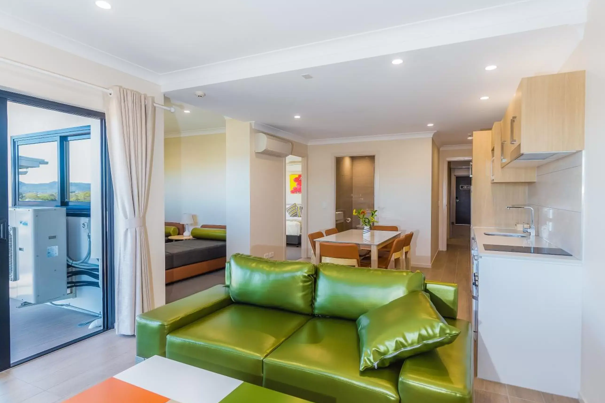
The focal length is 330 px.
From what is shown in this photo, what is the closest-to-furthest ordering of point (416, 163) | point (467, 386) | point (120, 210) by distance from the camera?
point (467, 386) < point (120, 210) < point (416, 163)

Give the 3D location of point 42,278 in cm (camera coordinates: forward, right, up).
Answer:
(354, -273, -81)

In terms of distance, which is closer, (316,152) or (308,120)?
(308,120)

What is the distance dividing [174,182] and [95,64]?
4.60 metres

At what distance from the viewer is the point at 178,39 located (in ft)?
9.18

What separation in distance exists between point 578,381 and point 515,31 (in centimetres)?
245

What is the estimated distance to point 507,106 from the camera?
13.8ft

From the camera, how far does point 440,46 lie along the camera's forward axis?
251 cm

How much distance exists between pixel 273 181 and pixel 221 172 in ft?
5.37

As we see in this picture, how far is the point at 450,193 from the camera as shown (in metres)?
11.3

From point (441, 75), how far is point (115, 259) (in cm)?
369

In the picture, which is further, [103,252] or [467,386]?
[103,252]

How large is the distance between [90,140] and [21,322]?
6.56ft

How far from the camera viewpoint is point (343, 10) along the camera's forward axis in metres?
2.35

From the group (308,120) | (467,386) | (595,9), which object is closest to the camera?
(467,386)

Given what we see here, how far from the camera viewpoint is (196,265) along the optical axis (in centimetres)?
558

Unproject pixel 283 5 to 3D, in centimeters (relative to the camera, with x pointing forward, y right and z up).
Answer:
(227, -13, 137)

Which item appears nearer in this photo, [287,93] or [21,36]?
[21,36]

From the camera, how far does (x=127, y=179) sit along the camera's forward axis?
3.20 m

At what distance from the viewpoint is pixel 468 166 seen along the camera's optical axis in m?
11.7

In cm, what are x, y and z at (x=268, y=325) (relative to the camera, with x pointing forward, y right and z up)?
(226, -23, -84)

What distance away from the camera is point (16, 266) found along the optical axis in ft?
10.6

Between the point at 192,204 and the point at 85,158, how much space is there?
12.8 feet
